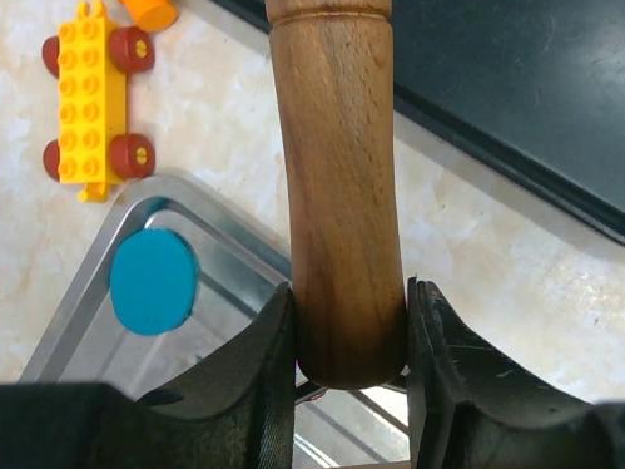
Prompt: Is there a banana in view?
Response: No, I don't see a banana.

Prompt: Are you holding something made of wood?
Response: Yes, a wooden handle.

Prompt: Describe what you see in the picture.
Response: My dark gripper is holding a wooden handle-like object above a pale speckled surface, with a silver tray, a blue disc, a yellow toy with red wheels and a dark tray around it.

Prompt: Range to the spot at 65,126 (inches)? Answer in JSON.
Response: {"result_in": 13.0}

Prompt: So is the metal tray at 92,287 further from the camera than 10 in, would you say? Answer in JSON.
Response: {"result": true}

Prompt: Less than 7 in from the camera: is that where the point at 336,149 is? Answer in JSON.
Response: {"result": true}

